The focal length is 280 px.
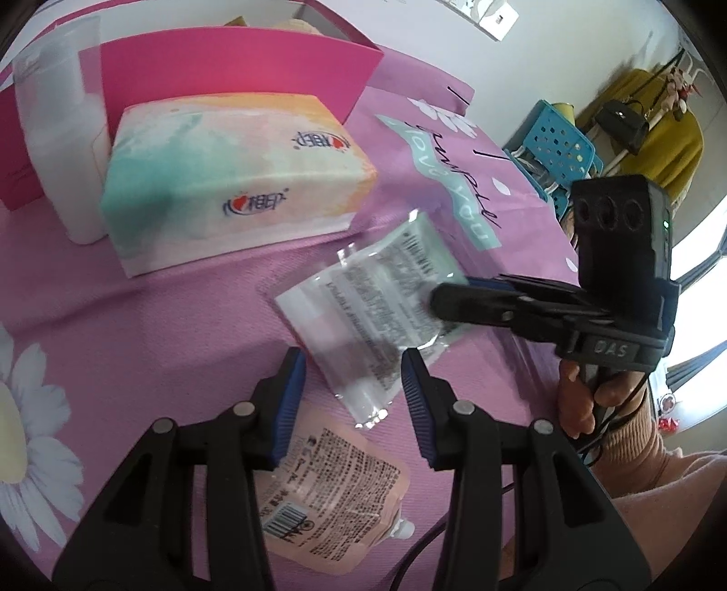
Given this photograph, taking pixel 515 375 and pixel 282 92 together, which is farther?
pixel 515 375

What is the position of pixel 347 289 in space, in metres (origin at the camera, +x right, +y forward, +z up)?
(-0.002, 0.143, -0.002)

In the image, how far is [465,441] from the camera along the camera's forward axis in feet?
0.204

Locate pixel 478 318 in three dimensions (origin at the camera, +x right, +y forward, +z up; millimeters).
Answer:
(62, 128, -16)

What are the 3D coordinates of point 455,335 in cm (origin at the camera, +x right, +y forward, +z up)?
(6.2, 15.9, -3.0)

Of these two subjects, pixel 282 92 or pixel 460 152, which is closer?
pixel 282 92

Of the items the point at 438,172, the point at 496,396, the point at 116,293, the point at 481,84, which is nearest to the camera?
the point at 116,293

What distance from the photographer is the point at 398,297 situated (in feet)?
0.487

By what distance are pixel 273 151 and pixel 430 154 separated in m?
0.218

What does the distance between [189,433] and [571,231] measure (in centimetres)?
125.1

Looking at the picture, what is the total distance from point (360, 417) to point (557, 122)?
85.9 centimetres

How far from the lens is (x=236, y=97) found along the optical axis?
0.379ft

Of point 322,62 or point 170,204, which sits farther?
point 322,62

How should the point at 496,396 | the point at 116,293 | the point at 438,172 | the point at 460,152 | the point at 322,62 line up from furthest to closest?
the point at 460,152 → the point at 438,172 → the point at 496,396 → the point at 322,62 → the point at 116,293

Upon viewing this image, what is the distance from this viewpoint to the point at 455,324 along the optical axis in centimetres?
15.7

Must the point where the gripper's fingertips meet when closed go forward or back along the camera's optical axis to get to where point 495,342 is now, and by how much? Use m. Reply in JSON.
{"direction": "forward", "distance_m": 0.051}

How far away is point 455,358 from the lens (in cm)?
16.0

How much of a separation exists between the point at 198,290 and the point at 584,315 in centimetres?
18.6

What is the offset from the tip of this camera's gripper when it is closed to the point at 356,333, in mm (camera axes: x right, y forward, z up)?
(2, 6, 11)

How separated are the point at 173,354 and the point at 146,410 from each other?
2.9 centimetres

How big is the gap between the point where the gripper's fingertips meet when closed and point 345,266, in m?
0.049

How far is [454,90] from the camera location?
1.345 ft

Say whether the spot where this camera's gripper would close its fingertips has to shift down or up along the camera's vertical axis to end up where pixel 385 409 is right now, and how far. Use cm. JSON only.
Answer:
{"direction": "down", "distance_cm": 2.7}

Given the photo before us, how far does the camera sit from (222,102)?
0.354ft

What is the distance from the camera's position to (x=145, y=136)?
80 millimetres

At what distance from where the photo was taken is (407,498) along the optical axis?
109mm
